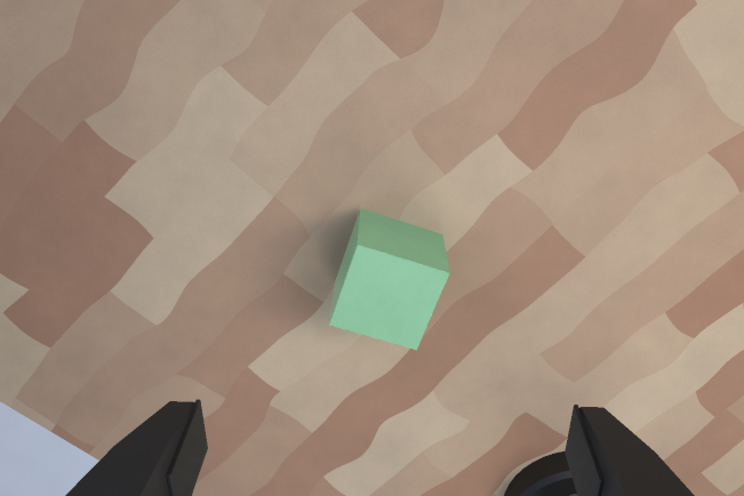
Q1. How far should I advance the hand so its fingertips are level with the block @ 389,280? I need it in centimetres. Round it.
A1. Approximately 18 centimetres.

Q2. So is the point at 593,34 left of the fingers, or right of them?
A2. Pretty sure it's right.

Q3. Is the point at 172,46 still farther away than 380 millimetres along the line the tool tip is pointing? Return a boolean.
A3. false

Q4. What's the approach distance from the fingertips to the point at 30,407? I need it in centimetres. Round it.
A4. 22 centimetres ahead.

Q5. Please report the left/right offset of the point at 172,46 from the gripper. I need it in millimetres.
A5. 102 millimetres left.

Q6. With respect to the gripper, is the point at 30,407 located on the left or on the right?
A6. Left, that's it.

